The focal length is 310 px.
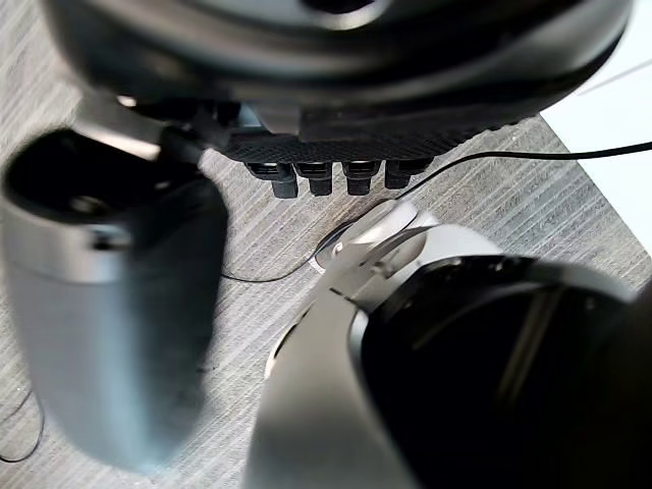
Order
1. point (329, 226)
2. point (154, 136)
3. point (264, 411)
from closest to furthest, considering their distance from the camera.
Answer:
point (154, 136) → point (264, 411) → point (329, 226)

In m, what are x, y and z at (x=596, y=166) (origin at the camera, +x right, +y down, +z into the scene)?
(0.487, -0.151, 0.562)

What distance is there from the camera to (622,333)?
65 millimetres

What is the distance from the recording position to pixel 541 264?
0.095 meters

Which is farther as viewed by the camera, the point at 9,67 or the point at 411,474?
the point at 9,67

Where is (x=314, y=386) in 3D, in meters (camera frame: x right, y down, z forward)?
(-0.005, 0.039, 0.087)

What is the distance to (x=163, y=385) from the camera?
0.079 metres

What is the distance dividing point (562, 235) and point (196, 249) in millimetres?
774

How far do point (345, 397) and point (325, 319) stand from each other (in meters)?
0.041

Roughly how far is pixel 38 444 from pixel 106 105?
1132 millimetres

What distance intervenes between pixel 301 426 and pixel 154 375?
0.128 ft

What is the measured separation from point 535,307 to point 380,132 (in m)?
0.059

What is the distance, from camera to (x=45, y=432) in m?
0.751

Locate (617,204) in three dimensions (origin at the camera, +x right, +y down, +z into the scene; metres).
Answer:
(0.537, -0.083, 0.573)

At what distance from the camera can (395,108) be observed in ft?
0.167

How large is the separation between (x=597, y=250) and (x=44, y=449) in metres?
1.389

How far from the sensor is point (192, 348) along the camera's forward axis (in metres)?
0.081

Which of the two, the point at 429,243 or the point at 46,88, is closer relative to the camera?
the point at 429,243

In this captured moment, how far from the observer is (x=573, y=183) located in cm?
62.5

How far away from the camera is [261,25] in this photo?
0.126 feet

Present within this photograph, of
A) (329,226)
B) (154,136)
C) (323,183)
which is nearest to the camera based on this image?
(154,136)

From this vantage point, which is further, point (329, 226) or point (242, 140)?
point (329, 226)

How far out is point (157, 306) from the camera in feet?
0.217
